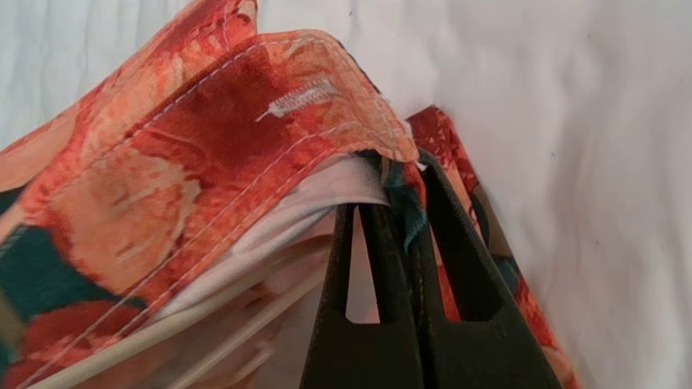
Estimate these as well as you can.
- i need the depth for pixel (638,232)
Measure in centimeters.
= 17.6
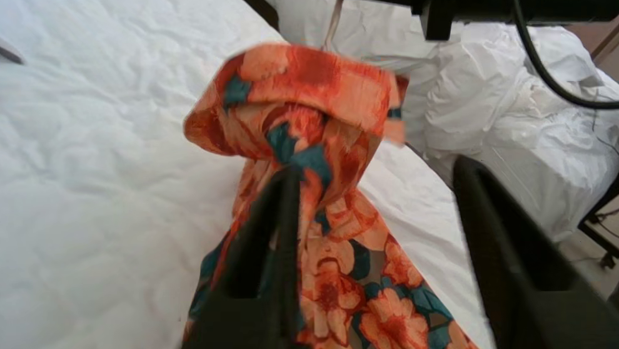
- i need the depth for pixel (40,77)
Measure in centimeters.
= 62.9
